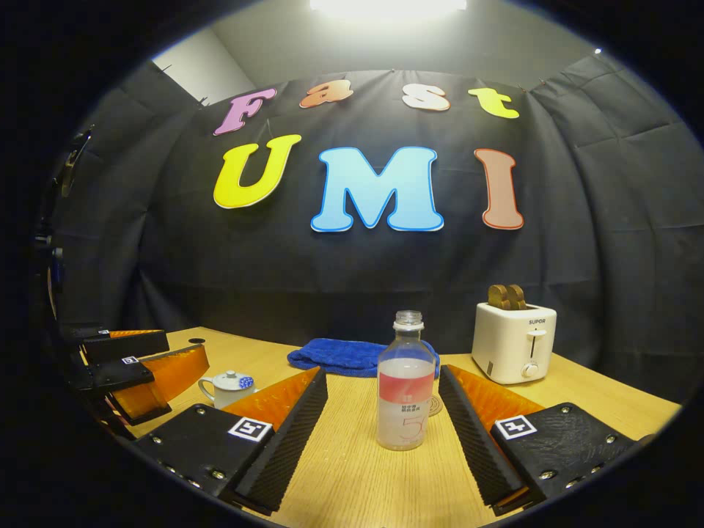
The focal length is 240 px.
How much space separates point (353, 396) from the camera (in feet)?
1.149

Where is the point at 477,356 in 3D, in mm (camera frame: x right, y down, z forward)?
(283, 241, 441)

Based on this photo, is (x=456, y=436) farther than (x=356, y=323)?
No

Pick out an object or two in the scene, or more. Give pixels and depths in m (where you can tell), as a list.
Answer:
- uncapped water bottle (406,384)
- white toaster (515,342): 0.308 m
- teapot (229,387): 0.219 m

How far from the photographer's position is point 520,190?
575 mm

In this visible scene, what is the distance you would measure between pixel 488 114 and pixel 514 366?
990 millimetres

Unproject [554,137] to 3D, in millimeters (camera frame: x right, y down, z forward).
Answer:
(825, -637, 558)

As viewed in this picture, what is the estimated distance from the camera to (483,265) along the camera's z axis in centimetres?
56.3

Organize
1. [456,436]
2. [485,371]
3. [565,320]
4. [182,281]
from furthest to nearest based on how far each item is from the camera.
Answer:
[182,281] → [565,320] → [485,371] → [456,436]

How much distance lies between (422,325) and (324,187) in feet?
1.805

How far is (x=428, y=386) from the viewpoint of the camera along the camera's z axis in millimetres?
191

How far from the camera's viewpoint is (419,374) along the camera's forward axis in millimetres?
187

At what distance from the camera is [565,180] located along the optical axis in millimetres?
536

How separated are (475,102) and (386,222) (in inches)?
30.46

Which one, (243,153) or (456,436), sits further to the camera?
(243,153)

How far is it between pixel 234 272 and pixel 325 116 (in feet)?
2.281

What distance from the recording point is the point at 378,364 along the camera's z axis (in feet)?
0.698

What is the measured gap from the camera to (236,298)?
0.653 meters
